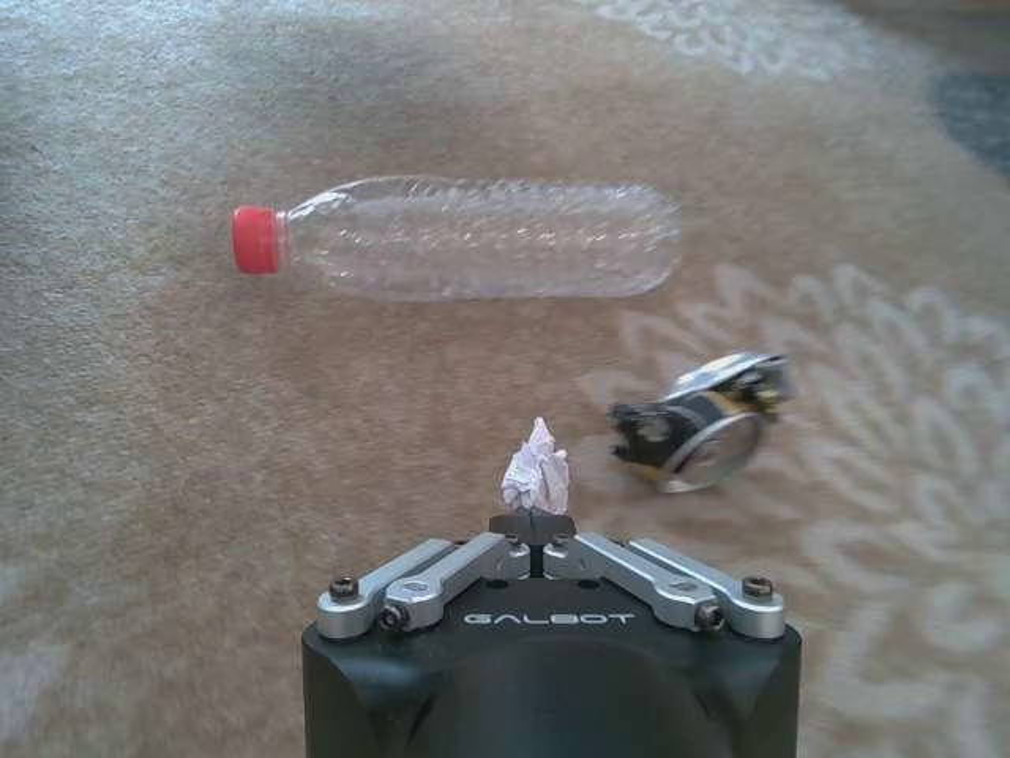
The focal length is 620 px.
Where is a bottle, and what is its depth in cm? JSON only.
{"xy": [390, 237], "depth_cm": 29.8}
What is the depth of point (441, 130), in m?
0.45
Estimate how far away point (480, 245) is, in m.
0.31
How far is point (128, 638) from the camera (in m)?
0.21
